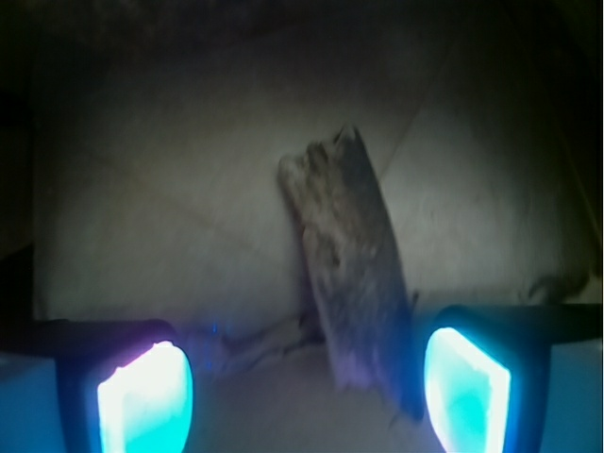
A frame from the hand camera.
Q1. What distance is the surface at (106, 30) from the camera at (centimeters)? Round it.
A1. Roughly 8 centimeters.

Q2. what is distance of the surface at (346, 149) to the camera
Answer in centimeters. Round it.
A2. Around 8 centimeters.

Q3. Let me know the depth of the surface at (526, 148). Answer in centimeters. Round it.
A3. Maybe 8 centimeters.

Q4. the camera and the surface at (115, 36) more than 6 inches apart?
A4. no

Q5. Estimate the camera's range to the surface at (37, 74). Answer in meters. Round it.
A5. Depth: 0.09 meters.

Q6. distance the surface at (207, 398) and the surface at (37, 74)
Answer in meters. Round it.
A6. Somewhere around 0.11 meters.

